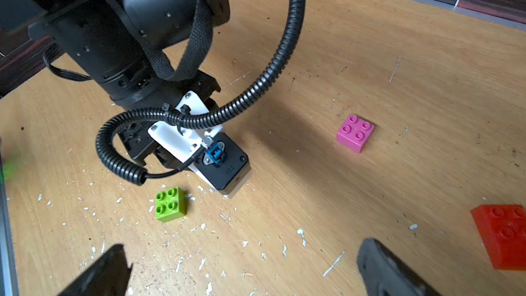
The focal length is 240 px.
- Is this statement true or false: the red studded plastic brick at pixel (508, 234) is not to the right of the pink studded plastic brick at pixel (354, 133)?
= false
- Which side of the photo, top or bottom, should a crop start from so that the pink studded plastic brick at pixel (354, 133) disappears before the lime green lego brick at pixel (171, 206)?
= top
- Which edge of the image, right or left, is the red studded plastic brick at pixel (508, 234) closer to than the gripper is?
= right
- A list of the two items meant to run from right to left was accidentally written left to right. Which item heads that mistaken list, the lime green lego brick at pixel (171, 206) or the pink studded plastic brick at pixel (354, 133)?
= the lime green lego brick
- Would a depth camera at this viewpoint give the red studded plastic brick at pixel (508, 234) a greater depth reading than the lime green lego brick at pixel (171, 206)?
= no
- If this photo were flipped upside down, would the red studded plastic brick at pixel (508, 234) appear below the pink studded plastic brick at pixel (354, 133)?
= no
